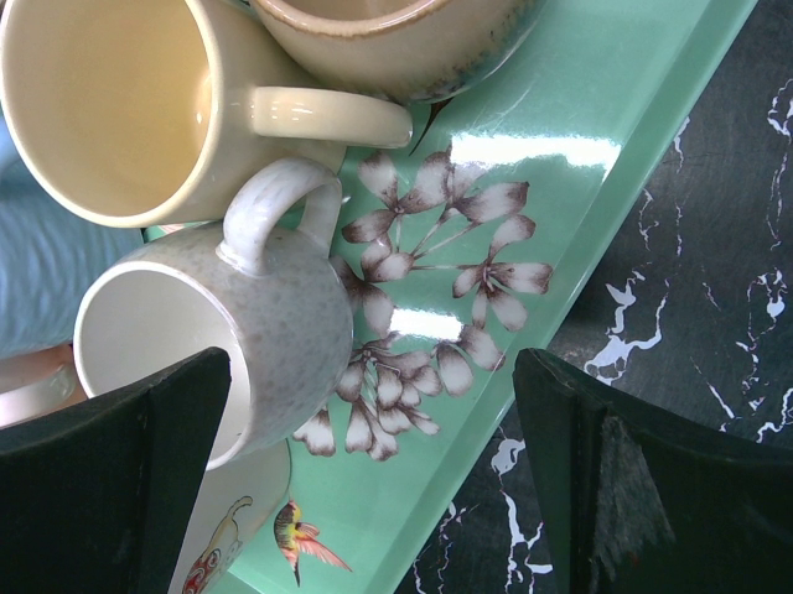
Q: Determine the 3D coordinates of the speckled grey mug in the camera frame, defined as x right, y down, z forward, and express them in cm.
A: -5.0, -0.5, 16.2
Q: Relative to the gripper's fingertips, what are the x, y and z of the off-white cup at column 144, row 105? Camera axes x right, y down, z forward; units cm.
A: -9.6, -9.7, 4.8
